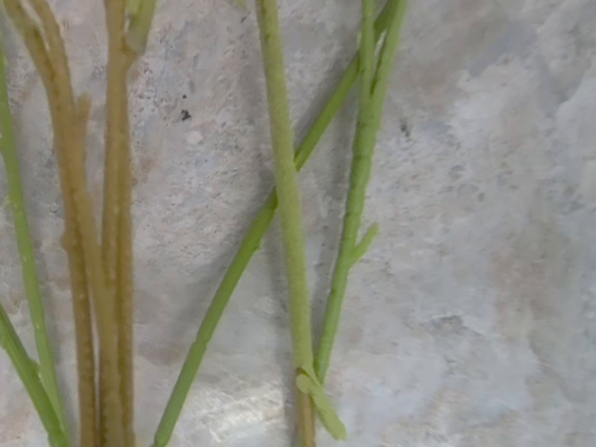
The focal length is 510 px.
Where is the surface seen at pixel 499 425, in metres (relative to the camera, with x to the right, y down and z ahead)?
(0.067, 0.069, 0.214)

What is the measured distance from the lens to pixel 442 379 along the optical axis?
0.685 ft

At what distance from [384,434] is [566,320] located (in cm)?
7.4

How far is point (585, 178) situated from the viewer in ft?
0.76

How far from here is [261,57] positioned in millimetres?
199

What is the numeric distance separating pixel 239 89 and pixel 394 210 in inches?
2.72

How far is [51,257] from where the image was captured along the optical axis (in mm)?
168

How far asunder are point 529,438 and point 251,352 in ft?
0.34

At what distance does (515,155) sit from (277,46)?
0.09 meters

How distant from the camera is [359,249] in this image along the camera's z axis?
20.2cm

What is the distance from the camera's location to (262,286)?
19.1 centimetres

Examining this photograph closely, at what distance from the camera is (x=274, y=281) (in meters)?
0.19

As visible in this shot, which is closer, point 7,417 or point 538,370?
point 7,417

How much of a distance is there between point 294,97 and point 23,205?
4.15 inches

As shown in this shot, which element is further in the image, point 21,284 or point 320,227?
point 320,227

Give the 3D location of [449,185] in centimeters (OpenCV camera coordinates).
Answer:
(4.9, -1.1, 21.6)

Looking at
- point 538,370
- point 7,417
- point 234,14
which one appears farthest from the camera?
point 538,370

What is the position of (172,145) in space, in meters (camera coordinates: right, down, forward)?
(-0.045, -0.027, 0.186)

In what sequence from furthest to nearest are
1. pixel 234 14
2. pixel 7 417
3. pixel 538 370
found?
1. pixel 538 370
2. pixel 234 14
3. pixel 7 417

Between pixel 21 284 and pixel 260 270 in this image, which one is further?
pixel 260 270

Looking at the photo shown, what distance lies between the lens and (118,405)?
74 mm

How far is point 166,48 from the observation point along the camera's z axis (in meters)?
0.19
